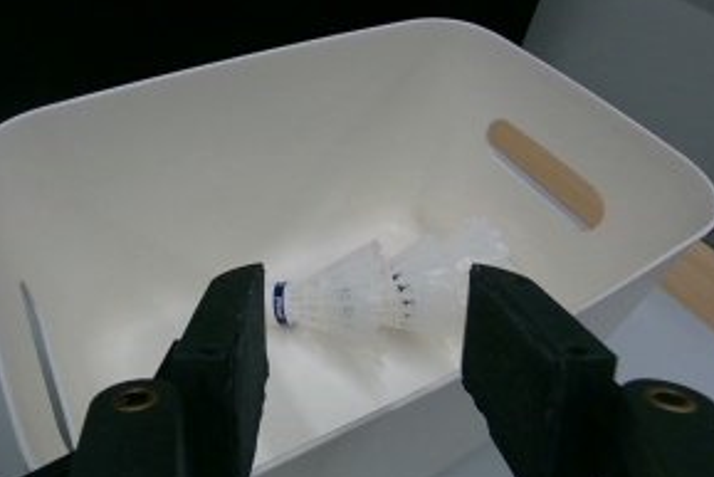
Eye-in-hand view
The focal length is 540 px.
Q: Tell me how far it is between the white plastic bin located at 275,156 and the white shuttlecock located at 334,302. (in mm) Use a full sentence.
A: The actual distance between the white plastic bin located at 275,156 and the white shuttlecock located at 334,302 is close to 89 mm.
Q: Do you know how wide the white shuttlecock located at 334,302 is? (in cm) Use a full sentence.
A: The real-world width of the white shuttlecock located at 334,302 is close to 3.9 cm.
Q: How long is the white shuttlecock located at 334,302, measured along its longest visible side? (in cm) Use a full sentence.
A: End to end, the white shuttlecock located at 334,302 spans about 6.9 cm.
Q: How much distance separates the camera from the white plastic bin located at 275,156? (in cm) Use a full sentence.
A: The white plastic bin located at 275,156 is at a depth of 30.2 cm.
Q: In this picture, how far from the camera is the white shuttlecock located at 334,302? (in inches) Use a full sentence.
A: The depth of the white shuttlecock located at 334,302 is 12.2 in.
